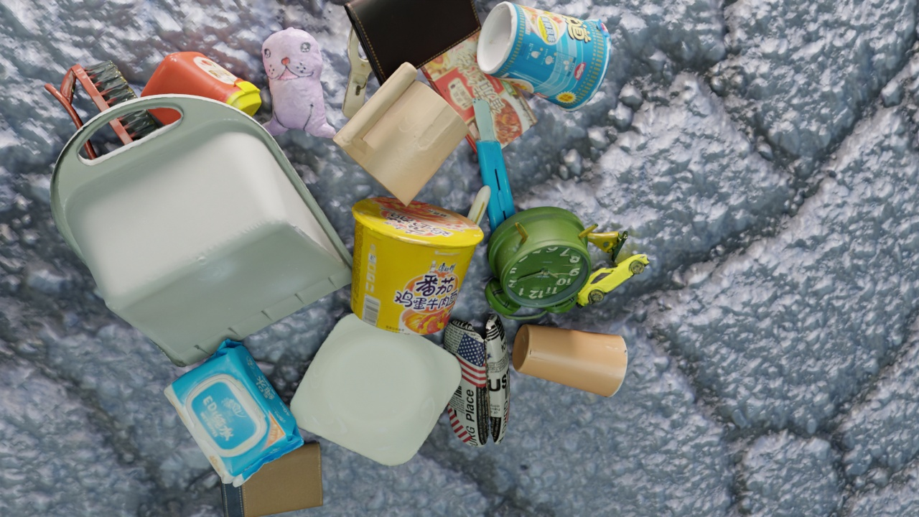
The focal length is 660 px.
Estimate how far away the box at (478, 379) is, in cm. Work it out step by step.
Endpoints: (468, 322), (477, 446)
Real span ≈ 14.9 cm
Apparent span = √((477 - 468)² + (446 - 322)²) = 124 px
Distance from the camera = focal length × real span / apparent span = 660 × 14.9 / 124 = 79.3 cm
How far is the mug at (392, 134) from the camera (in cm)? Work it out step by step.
Endpoints: (440, 96), (368, 173)
Real span ≈ 10.7 cm
Apparent span = √((440 - 368)² + (173 - 96)²) = 105 px
Distance from the camera = focal length × real span / apparent span = 660 × 10.7 / 105 = 67.3 cm
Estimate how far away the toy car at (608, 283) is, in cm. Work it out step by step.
Endpoints: (576, 302), (645, 254)
Real span ≈ 10.2 cm
Apparent span = √((645 - 576)² + (302 - 254)²) = 84 px
Distance from the camera = focal length × real span / apparent span = 660 × 10.2 / 84 = 80.1 cm
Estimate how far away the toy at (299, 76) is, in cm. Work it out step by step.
Endpoints: (296, 28), (299, 130)
Real span ≈ 10.2 cm
Apparent span = √((299 - 296)² + (130 - 28)²) = 102 px
Distance from the camera = focal length × real span / apparent span = 660 × 10.2 / 102 = 66.0 cm
